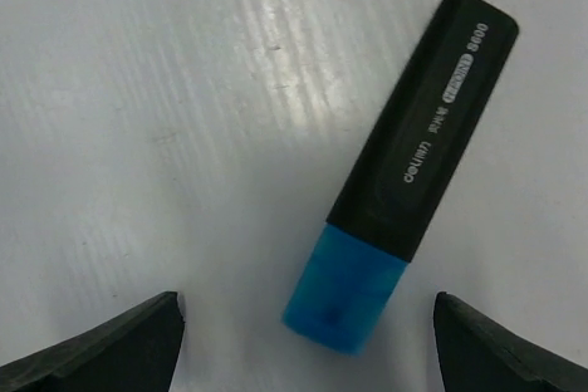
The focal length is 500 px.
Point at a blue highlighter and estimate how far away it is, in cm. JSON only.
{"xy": [398, 179], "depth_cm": 13.4}
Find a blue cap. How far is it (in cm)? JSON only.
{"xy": [348, 279], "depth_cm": 13.7}
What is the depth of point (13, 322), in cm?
14.9
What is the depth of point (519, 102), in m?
0.146
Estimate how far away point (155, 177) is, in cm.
14.4
